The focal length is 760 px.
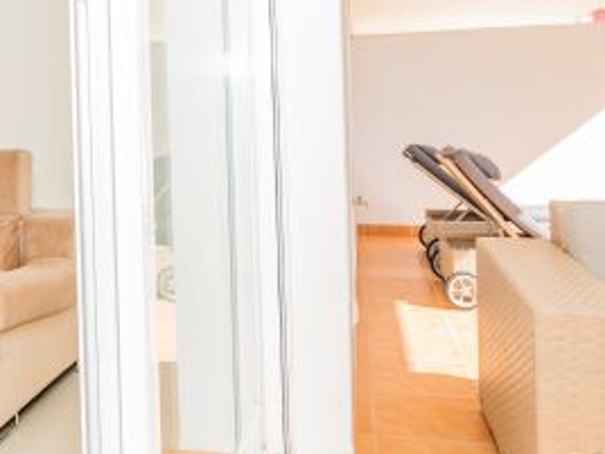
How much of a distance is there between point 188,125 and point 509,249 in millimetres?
1454

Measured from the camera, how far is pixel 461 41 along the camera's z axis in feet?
24.7

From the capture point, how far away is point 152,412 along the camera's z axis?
963mm

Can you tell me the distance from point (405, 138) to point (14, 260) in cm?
508

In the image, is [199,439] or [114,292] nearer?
[114,292]

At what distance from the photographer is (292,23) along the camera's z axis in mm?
2067

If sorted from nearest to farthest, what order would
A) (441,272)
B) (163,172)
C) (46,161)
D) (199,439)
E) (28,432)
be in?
(163,172)
(199,439)
(28,432)
(46,161)
(441,272)

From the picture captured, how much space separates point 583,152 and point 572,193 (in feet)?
1.31

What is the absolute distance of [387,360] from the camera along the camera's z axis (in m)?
3.44

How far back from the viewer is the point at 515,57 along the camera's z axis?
7.52 metres

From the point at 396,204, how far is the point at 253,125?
5758 mm

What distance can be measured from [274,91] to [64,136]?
5.89 ft

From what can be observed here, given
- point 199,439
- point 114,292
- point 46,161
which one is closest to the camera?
point 114,292

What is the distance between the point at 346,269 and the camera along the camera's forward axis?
212 centimetres

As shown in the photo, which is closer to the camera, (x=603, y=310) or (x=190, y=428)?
(x=190, y=428)

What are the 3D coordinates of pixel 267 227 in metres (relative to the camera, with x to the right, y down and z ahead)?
(-0.10, 0.00, 2.05)

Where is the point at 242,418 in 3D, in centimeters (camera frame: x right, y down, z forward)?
(-15, 46, 183)

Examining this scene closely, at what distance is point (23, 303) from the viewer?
2600 mm

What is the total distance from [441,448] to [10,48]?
8.65ft

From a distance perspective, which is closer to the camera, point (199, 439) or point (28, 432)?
point (199, 439)

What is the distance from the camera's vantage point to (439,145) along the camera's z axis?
7566 millimetres

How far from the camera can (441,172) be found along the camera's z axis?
179 inches

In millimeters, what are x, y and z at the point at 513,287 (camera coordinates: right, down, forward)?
(537, 155, 2051)
